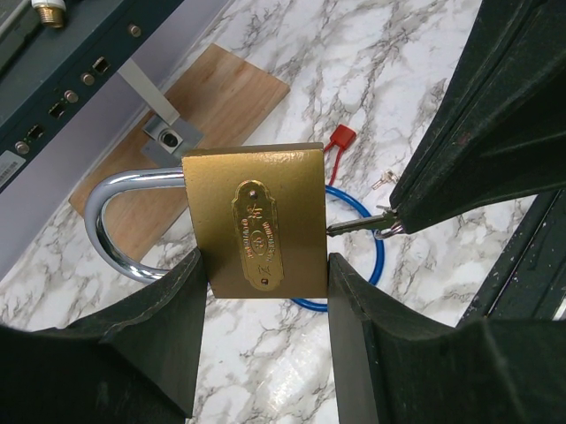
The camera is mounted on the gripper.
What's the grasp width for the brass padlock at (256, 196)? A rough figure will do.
~5 centimetres

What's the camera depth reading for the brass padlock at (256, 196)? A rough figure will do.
~12 centimetres

